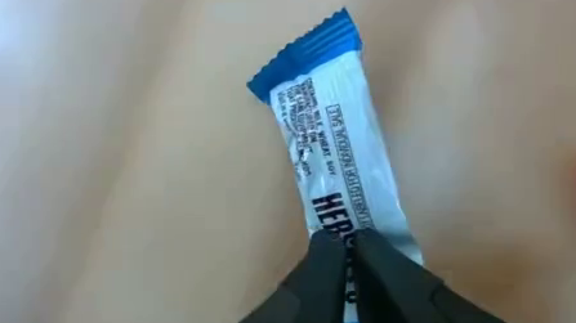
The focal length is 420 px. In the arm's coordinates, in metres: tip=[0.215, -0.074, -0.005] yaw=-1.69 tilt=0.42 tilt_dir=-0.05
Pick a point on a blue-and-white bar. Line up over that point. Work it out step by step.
Blue-and-white bar: at (338, 134)
Going straight down, the gripper lands at: (348, 246)
Gap right in the image ~ -0.004 m
Gap up in the image ~ 0.030 m
Image right, in the arm's axes = (cos(yaw), sin(yaw)) = (cos(-1.69), sin(-1.69)) = (-0.119, -0.993)
Image up, in the arm's axes = (-sin(yaw), cos(yaw)) = (0.993, -0.119)
Move = gap right * image right + gap up * image up = -0.004 * (-0.119, -0.993) + 0.030 * (0.993, -0.119) = (0.030, 0.000) m
Goal = tip + move = (0.215, -0.074) + (0.030, 0.000) = (0.245, -0.074) m
Distance to move = sqrt(0.030**2 + 0.000**2) = 0.030 m
Lined up already (within 0.02 m)? 0.030 >= 0.02, so no
